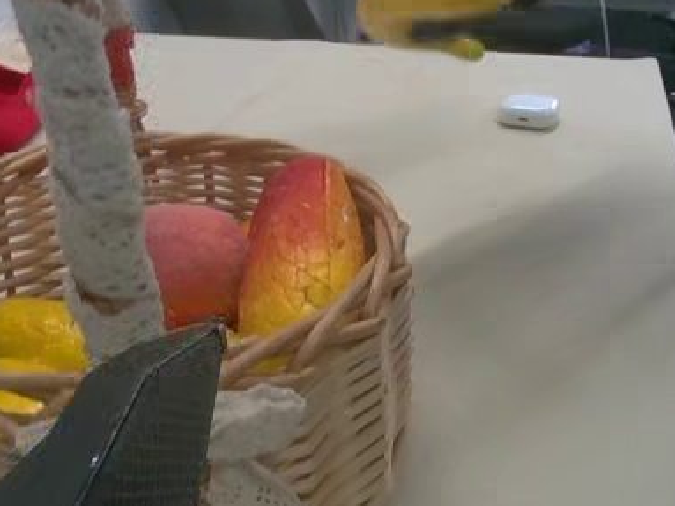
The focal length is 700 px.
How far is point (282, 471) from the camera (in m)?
0.193
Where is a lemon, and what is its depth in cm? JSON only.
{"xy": [25, 337], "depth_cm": 26.6}
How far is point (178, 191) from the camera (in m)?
0.337
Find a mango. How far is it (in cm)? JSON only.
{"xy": [298, 247], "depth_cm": 26.0}
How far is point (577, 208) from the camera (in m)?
0.481
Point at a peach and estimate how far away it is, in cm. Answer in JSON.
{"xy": [194, 263], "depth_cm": 28.4}
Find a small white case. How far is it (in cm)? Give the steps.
Location: (527, 111)
Endpoints: (497, 113), (559, 113)
Size in pixels = 559 - 497 = 62 px
Real size ~ 5.4 cm
Depth = focal length * real size / size in pixels = 700 * 5.4 / 62 = 61.0 cm
